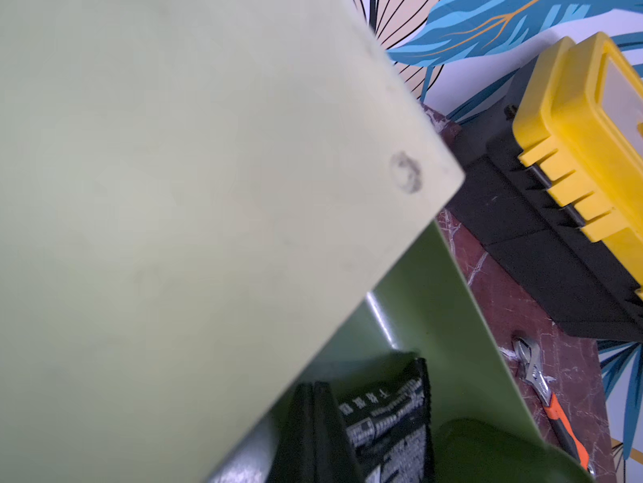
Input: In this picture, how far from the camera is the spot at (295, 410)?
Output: I'd say 7.8cm.
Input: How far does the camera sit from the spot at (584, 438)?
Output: 41.0cm.
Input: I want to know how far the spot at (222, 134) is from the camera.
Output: Around 4.6cm.
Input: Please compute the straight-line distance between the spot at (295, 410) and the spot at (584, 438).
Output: Best guess: 56.1cm.
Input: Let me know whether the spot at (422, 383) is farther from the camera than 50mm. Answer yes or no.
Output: Yes.
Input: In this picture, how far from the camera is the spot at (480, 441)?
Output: It's roughly 13.4cm from the lens.
